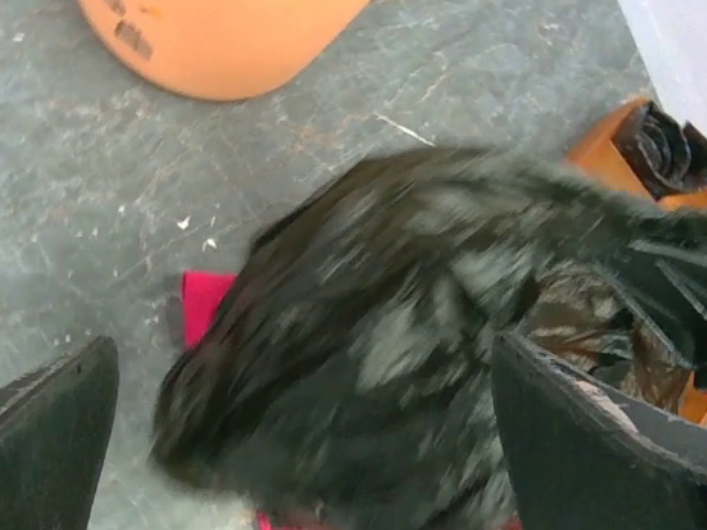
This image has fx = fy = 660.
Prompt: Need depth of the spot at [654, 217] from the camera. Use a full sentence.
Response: In camera coordinates, the spot at [654, 217] has a depth of 0.269 m.

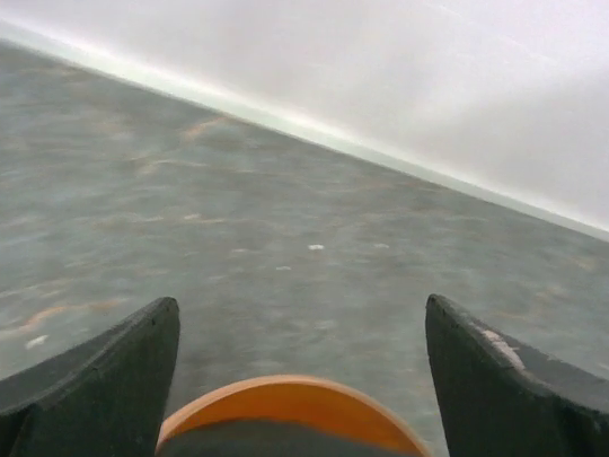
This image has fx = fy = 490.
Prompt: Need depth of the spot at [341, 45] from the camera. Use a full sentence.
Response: In camera coordinates, the spot at [341, 45] has a depth of 0.555 m.

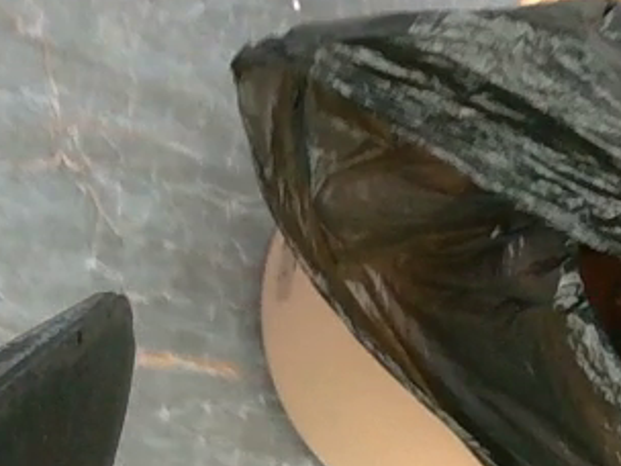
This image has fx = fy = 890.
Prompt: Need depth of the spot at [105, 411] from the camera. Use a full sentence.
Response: In camera coordinates, the spot at [105, 411] has a depth of 0.138 m.

